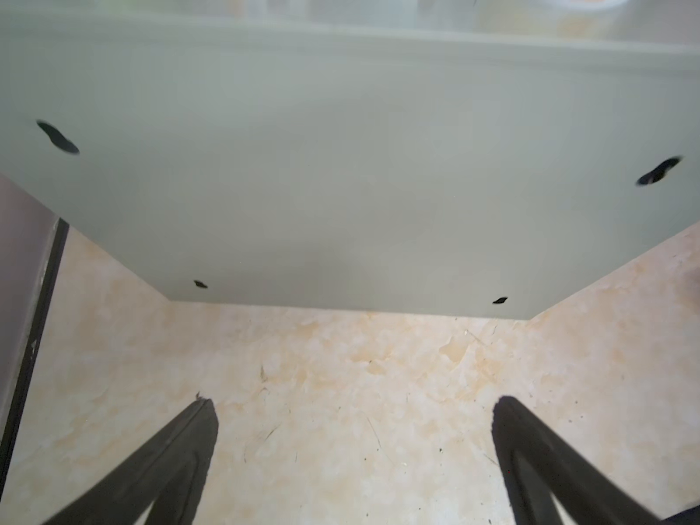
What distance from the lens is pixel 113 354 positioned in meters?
0.398

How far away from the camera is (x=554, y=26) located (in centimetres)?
12.9

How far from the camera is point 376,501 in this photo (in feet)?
1.112

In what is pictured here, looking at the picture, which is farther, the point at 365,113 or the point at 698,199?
the point at 698,199

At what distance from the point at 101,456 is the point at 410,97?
0.476 metres

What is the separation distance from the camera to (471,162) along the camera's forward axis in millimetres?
183

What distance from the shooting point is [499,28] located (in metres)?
0.127

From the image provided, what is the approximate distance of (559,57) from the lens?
12.9 centimetres

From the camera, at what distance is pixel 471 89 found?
0.472ft

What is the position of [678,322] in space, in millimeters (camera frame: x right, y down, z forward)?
(490, 84, 440)

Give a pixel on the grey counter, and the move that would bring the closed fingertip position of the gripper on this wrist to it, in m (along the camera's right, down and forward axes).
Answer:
(335, 159), offset (-0.009, -0.109, 0.089)

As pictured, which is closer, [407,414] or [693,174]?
[693,174]

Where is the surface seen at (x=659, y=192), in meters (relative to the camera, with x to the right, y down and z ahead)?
(0.214, -0.045, 0.200)

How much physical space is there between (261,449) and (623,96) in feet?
1.411

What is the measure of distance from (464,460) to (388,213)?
304 mm

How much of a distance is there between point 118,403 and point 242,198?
0.331 metres

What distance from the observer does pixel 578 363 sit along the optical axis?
41.0 centimetres

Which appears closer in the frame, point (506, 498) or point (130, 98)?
point (130, 98)
